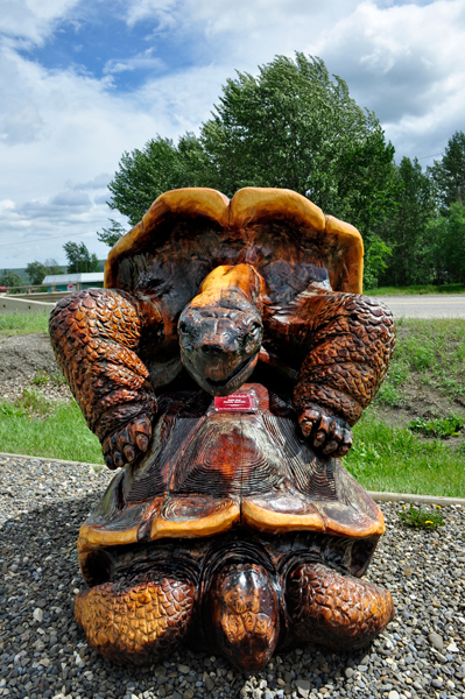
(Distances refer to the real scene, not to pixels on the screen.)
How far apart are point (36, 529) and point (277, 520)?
230cm

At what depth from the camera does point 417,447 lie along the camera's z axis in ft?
17.7

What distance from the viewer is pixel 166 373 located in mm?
2598

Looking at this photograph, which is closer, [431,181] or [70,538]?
[70,538]

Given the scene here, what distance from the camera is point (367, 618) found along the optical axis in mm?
1913

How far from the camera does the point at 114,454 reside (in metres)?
2.14

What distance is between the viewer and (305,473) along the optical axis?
216 cm

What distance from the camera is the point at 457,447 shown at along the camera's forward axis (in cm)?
559

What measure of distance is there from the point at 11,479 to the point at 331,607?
11.8 ft

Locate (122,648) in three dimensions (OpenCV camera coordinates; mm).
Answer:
(-404, 1102, 1833)

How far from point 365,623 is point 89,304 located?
1.73 metres

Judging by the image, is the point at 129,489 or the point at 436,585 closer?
the point at 129,489

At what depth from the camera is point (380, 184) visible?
69.4 feet

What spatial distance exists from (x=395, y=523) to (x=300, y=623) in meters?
1.81

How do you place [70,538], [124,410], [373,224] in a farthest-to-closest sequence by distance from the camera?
[373,224] → [70,538] → [124,410]

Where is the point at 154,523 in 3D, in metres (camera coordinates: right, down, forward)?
(-0.30, 0.67, 1.90)

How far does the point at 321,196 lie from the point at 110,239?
18.7 m

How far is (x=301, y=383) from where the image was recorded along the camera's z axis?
7.40 feet

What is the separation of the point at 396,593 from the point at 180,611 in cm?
139

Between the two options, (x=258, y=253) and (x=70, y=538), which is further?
(x=70, y=538)

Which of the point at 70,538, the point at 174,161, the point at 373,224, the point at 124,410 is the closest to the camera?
the point at 124,410

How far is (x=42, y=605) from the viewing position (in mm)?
2568

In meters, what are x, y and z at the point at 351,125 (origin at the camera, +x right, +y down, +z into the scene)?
(6.40, -12.09, 26.78)
